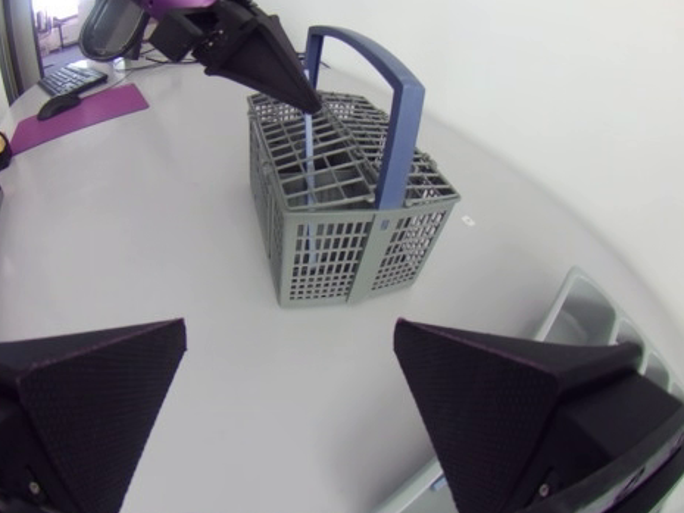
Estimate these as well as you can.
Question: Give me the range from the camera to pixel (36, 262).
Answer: 0.269 m

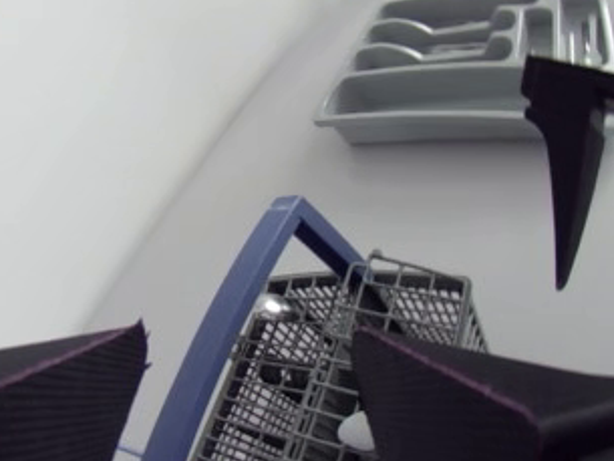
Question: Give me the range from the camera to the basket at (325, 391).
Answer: 0.246 m

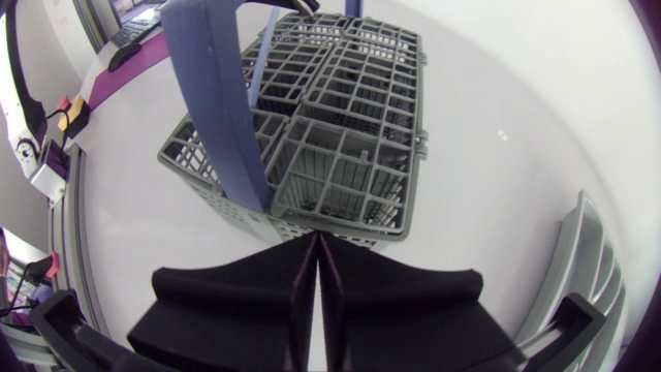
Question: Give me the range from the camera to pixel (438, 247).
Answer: 0.208 m

